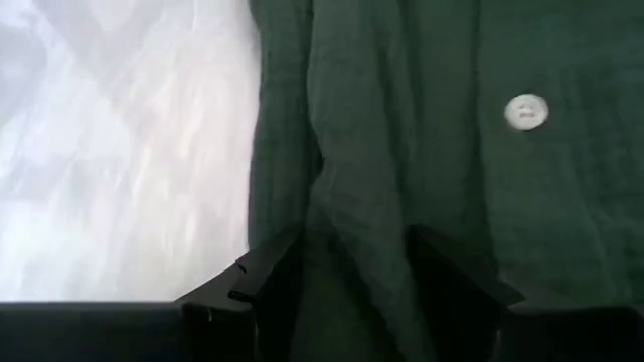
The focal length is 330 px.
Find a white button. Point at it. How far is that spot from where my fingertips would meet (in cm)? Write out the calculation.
Where the fingertips would meet: pixel (354, 237), depth ~ 10.9 cm
White button: pixel (526, 111), depth ~ 10.7 cm
Forward = object depth - fingertip depth = 10.7 - 10.9 = -0.2 cm
Right of the fingertips ~ 5.7 cm
Down from the fingertips ~ -4.2 cm
Total distance = sqrt(forward**2 + right**2 + down**2) = sqrt((-0.2)**2 + 5.7**2 + (-4.2)**2) = 7.1 cm
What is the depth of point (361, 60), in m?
0.11
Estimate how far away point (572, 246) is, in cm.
9.2
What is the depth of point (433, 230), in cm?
9.8
